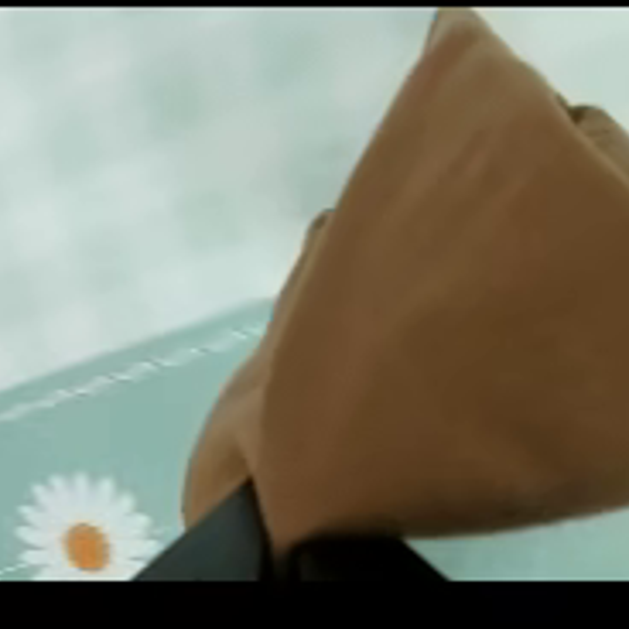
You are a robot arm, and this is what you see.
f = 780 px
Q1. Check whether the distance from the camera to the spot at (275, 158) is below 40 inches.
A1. yes

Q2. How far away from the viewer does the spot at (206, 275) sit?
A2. It's roughly 20.5 inches from the lens.

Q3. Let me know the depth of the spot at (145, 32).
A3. It's roughly 19.8 inches from the lens.

